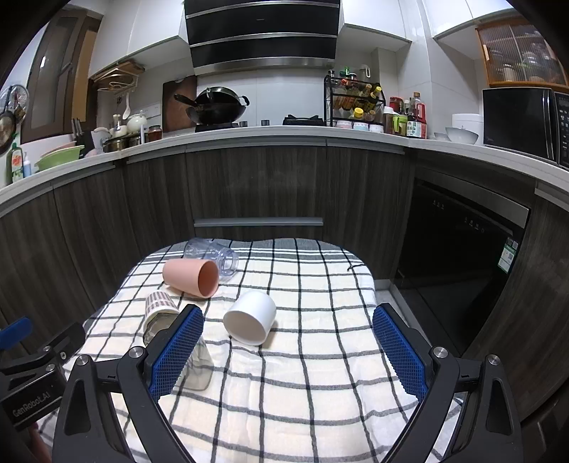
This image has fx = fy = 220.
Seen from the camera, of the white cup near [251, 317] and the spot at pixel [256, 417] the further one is the white cup near [251, 317].
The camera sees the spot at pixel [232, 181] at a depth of 86.3 centimetres.
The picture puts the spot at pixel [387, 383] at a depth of 22.6 centimetres.
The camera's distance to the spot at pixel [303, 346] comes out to 30.2 centimetres.
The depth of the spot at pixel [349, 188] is 88.0 centimetres.
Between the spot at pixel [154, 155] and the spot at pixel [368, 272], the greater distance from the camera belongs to the spot at pixel [154, 155].
